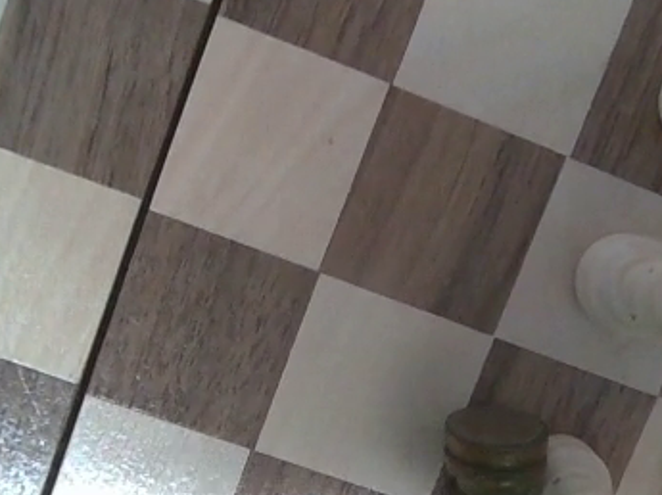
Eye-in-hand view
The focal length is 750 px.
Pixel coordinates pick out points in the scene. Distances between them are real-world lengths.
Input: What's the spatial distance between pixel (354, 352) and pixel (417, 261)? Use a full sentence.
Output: The distance of pixel (354, 352) from pixel (417, 261) is about 1.7 centimeters.
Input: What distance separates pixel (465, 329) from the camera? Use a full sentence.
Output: The camera's distance to pixel (465, 329) comes out to 11.8 centimeters.
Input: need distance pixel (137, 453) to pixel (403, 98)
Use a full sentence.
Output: The 3D distance between pixel (137, 453) and pixel (403, 98) comes to 6.9 centimeters.
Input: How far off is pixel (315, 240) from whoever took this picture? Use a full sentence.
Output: Pixel (315, 240) has a depth from the camera of 11.6 centimeters.
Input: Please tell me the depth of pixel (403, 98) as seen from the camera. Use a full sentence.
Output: Pixel (403, 98) sits 11.5 centimeters from the camera.
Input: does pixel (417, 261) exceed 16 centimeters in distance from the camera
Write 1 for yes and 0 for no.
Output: 0
